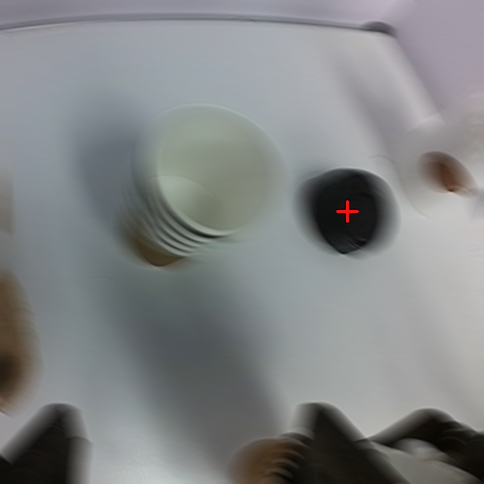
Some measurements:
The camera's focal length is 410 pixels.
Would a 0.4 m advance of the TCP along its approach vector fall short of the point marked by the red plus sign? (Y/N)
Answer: N
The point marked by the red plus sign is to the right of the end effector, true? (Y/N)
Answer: Y
